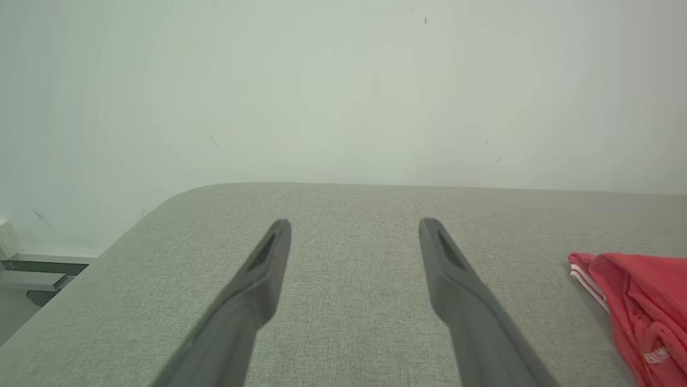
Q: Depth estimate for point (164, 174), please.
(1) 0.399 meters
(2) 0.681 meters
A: 2
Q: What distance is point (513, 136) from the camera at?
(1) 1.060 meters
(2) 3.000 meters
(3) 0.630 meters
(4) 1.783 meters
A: 3
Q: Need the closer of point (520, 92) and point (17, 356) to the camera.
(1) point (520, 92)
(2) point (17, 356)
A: 2
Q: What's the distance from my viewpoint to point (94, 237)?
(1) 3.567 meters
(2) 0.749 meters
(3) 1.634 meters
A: 2
